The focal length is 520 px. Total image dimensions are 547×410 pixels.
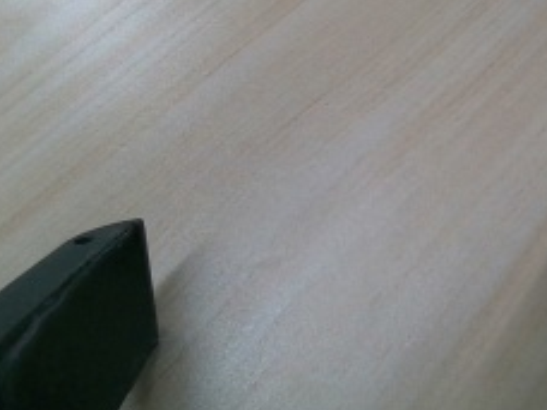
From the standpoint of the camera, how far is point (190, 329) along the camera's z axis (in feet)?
0.336

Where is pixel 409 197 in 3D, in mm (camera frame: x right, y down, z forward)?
(29, -2, 110)

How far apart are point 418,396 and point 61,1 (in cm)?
13.5

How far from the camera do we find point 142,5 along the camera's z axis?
0.477 ft

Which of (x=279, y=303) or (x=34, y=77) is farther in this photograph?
(x=34, y=77)

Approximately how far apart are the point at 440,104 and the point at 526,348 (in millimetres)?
59

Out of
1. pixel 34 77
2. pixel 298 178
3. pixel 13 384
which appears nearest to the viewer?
pixel 13 384

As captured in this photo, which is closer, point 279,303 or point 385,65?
point 279,303

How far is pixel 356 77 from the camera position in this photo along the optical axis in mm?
127

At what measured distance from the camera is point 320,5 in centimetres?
14.0

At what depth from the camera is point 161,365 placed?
10.0cm

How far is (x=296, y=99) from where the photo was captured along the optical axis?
4.95 inches

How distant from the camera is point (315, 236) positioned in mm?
108

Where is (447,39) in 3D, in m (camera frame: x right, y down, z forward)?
(0.045, -0.043, 0.130)

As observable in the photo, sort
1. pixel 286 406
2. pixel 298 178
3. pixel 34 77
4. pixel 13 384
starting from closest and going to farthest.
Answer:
pixel 13 384 < pixel 286 406 < pixel 298 178 < pixel 34 77

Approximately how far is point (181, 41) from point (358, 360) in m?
0.092

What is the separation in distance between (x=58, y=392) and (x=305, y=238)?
0.055 meters

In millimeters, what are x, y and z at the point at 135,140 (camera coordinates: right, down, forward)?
(-31, -15, 125)

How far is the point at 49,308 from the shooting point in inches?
2.63

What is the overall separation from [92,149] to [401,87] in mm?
74

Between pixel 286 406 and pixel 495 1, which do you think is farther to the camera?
pixel 495 1

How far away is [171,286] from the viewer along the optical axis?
10.7 cm
